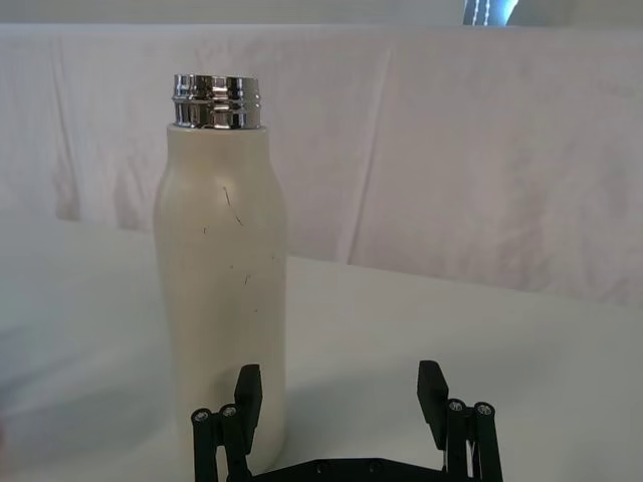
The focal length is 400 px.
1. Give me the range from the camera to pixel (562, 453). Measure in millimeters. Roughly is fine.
From the viewpoint of this photo, pixel (562, 453) is 264 mm away.
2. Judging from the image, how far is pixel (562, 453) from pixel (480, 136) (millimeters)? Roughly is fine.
The real-world distance between pixel (562, 453) and pixel (480, 136) is approximately 367 mm.
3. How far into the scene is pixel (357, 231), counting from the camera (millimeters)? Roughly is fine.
Pixel (357, 231) sits 579 mm from the camera.
